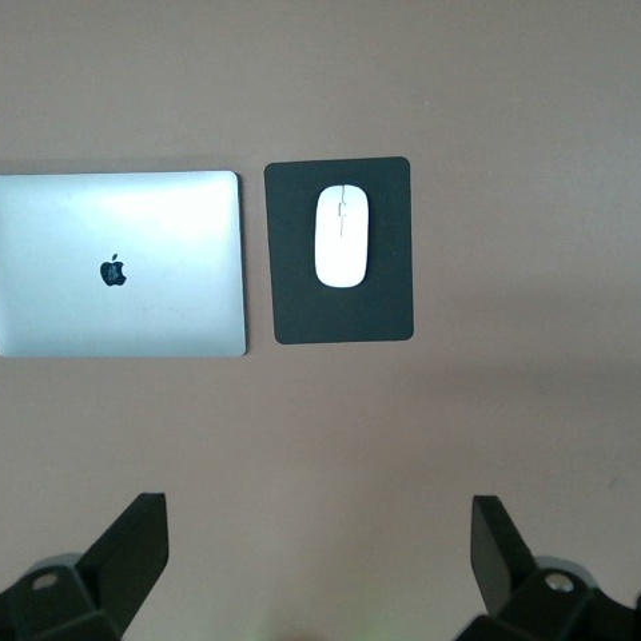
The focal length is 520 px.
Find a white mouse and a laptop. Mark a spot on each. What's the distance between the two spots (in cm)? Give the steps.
White mouse: at (342, 203), depth ≈ 57.3 cm
Laptop: at (108, 263), depth ≈ 59.7 cm
Difference across the image ≈ 27.8 cm
Depth difference = 59.7 - 57.3 = 2.4 cm
Total distance = √(difference across the image² + depth difference²) = √(27.8² + 2.4²) = 27.9 cm
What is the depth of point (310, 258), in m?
0.599
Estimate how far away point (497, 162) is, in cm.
57.6
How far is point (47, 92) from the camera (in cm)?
57.1
